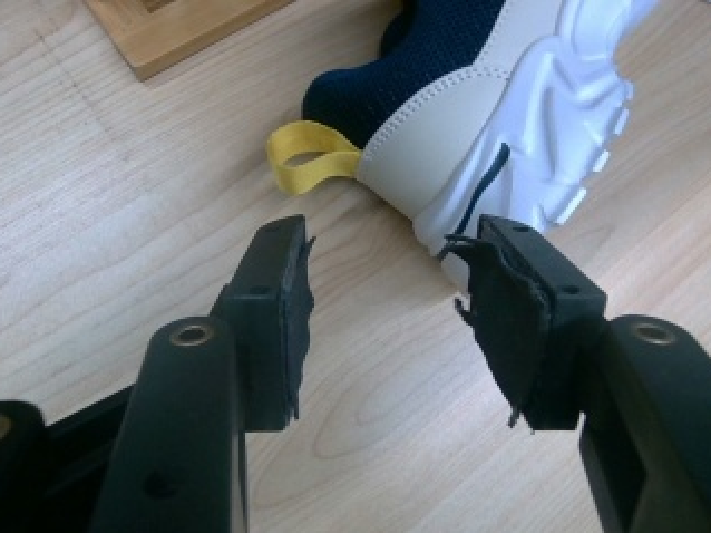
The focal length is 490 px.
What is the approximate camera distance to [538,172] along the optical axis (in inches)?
6.19

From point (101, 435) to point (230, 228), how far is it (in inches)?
5.73

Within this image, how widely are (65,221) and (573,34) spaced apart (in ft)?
0.676

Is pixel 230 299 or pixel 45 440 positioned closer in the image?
pixel 45 440

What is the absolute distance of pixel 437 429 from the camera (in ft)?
0.665

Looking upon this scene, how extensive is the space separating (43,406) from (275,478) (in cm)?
9.3

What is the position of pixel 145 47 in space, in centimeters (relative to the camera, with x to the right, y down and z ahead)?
(-9.1, -9.4, 20.9)

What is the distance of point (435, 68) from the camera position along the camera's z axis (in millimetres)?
160

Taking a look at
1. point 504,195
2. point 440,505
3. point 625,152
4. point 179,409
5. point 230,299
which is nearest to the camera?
point 179,409

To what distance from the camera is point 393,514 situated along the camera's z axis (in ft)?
0.635

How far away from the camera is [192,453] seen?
0.180 feet

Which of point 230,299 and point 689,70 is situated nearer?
point 230,299

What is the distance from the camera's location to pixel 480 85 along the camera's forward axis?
15.8 cm

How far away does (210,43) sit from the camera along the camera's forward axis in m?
0.221

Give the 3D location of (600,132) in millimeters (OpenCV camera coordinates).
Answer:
(79, -43, 155)

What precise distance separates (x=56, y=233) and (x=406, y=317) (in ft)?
0.491

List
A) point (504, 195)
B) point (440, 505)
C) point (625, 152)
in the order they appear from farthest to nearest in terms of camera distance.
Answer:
1. point (625, 152)
2. point (440, 505)
3. point (504, 195)

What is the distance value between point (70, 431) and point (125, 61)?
7.51 inches

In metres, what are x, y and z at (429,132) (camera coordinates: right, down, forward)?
(0.025, -0.045, 0.162)

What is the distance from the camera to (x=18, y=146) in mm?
203

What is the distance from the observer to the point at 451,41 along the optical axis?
15.9 cm

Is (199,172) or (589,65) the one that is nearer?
(589,65)
